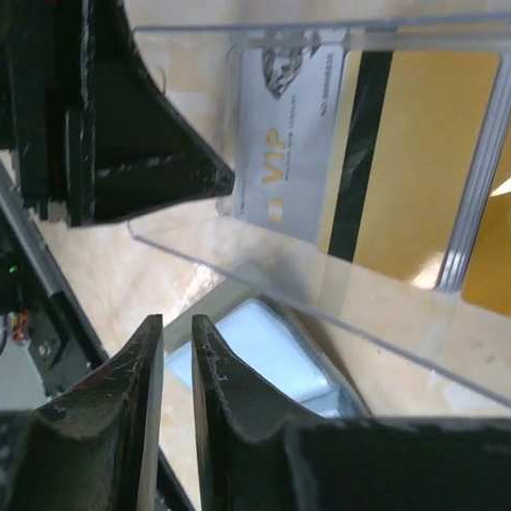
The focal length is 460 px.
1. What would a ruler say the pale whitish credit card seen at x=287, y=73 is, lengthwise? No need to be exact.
about 9 cm
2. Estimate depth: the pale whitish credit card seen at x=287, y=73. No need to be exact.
about 22 cm
